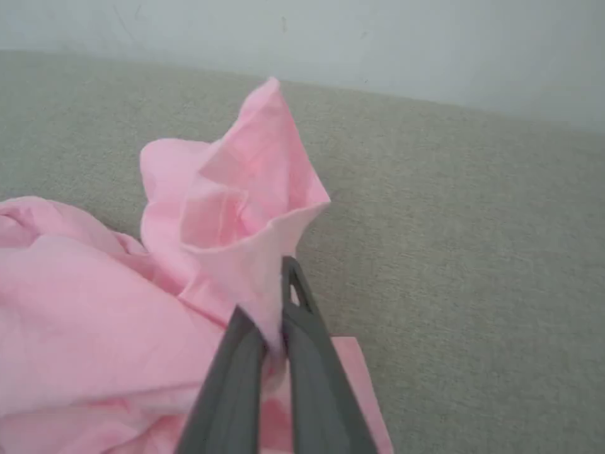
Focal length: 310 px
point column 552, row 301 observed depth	204 mm.
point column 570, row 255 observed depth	225 mm.
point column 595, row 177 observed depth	275 mm.
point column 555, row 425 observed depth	166 mm.
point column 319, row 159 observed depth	263 mm.
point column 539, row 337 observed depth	191 mm.
